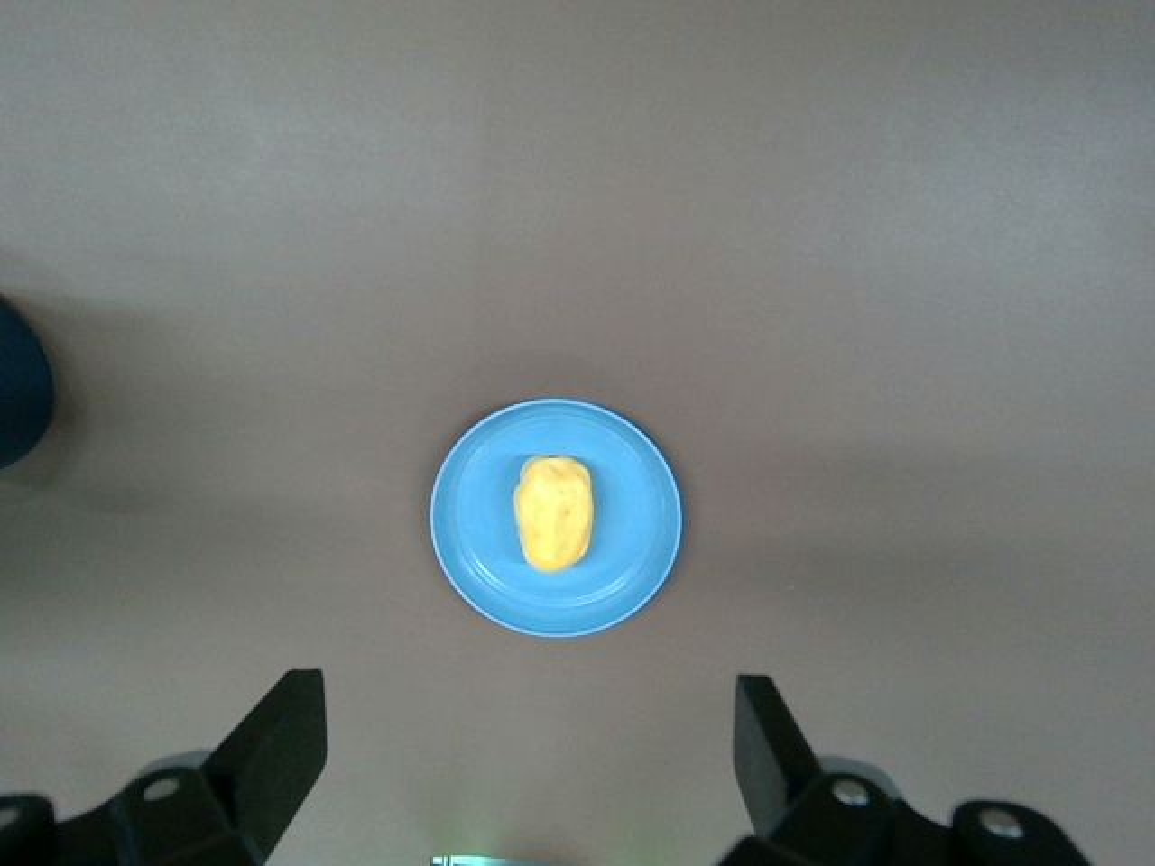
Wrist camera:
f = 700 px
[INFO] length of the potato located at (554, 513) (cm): 8.6
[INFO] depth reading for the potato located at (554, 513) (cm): 51.4
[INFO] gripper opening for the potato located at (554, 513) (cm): 5.8
